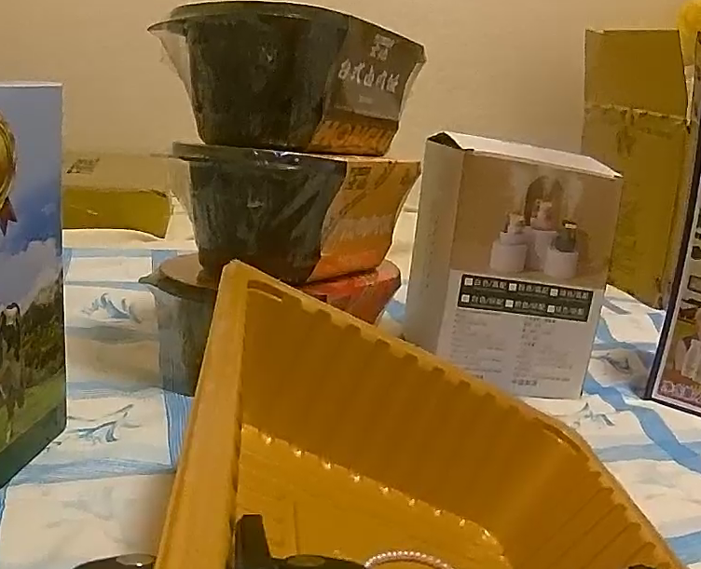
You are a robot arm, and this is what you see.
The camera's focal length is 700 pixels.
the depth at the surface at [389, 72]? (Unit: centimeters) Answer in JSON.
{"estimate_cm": 46.1}
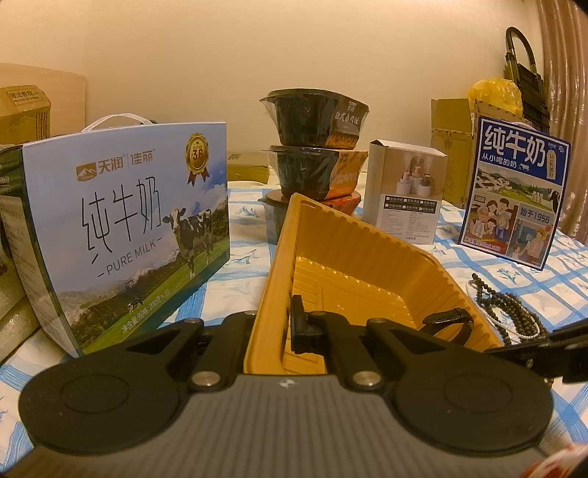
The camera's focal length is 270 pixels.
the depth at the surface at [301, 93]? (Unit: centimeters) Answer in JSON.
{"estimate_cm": 35.7}
